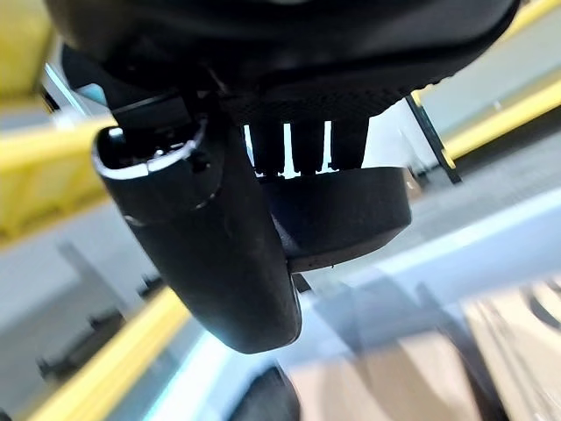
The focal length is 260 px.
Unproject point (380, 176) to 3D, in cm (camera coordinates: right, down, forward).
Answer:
(3.4, -1.4, 9.0)

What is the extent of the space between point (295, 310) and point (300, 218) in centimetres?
3.2

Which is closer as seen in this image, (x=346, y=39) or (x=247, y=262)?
(x=346, y=39)

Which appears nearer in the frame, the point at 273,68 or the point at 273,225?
the point at 273,68

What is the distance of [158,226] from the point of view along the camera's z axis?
0.057 metres

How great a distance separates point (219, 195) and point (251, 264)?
0.069 ft

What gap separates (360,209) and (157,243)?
61 millimetres

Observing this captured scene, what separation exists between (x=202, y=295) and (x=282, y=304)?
0.079ft

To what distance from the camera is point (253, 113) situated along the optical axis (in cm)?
6.4

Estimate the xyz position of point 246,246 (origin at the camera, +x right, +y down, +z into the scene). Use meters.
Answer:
(-0.008, 0.007, 0.064)

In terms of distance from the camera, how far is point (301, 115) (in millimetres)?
69

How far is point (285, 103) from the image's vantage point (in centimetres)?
6.2

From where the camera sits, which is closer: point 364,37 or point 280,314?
point 364,37

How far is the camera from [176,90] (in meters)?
0.050

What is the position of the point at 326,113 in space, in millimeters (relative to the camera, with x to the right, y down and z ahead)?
(12, -28, 70)

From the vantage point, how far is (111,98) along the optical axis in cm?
5.1

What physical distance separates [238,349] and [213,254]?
0.143 feet

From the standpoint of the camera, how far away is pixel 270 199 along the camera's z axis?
83mm

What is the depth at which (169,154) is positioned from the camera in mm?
51

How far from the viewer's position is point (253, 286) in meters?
0.071

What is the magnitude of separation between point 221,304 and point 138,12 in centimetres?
6.5
